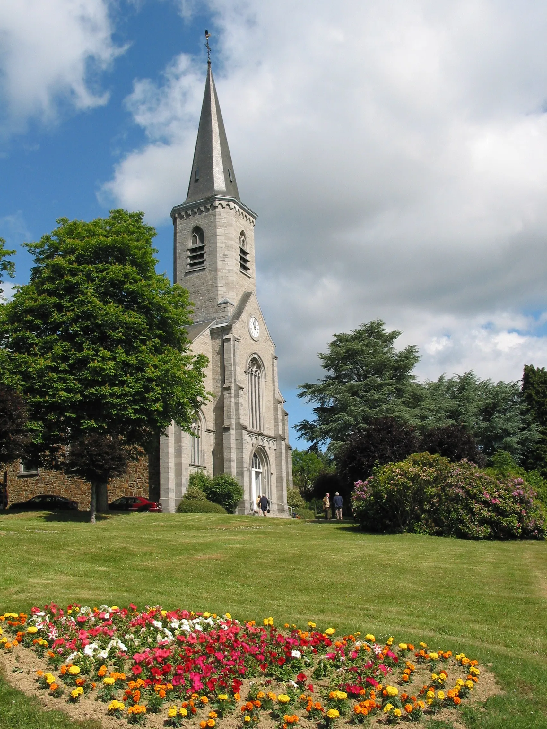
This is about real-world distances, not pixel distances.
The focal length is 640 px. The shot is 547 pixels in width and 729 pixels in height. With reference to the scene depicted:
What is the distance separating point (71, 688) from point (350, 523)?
2052 centimetres

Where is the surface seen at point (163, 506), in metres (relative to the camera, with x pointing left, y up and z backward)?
(5.40, -6.98, -31.38)

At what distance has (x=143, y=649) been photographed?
6.79m

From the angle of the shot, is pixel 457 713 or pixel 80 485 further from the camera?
pixel 80 485

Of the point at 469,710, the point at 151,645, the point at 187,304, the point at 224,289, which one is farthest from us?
the point at 224,289

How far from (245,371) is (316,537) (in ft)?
67.3

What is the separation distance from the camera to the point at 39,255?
83.5ft

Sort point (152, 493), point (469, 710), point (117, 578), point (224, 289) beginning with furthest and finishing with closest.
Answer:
point (224, 289) → point (152, 493) → point (117, 578) → point (469, 710)

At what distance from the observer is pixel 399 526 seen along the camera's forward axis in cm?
2111

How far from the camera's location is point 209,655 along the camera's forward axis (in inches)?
257

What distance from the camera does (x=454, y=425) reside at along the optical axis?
91.9ft

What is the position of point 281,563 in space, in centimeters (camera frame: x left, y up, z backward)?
(-16, -399, -1280)

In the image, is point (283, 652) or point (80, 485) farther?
point (80, 485)

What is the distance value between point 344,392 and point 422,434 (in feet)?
24.4

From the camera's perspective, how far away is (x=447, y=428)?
26656mm

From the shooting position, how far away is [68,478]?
117ft

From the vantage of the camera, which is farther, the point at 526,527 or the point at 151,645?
the point at 526,527

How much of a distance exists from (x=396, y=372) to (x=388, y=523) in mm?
19320

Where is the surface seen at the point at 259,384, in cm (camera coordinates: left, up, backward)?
(86, -126, -4009)

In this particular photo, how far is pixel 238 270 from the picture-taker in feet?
135

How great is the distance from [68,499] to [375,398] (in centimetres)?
1788

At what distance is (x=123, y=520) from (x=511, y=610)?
56.4ft

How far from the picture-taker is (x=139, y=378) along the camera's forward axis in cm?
2291
